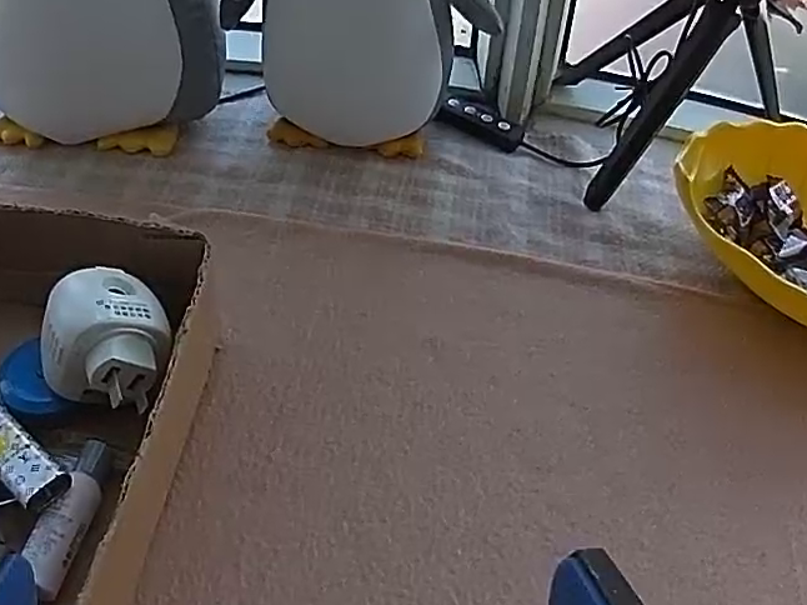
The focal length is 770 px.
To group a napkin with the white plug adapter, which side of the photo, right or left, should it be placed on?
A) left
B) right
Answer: A)
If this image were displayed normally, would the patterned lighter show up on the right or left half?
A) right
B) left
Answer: B)
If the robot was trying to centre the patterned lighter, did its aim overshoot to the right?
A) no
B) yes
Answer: B)
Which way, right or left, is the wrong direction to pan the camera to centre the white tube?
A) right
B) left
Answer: A)
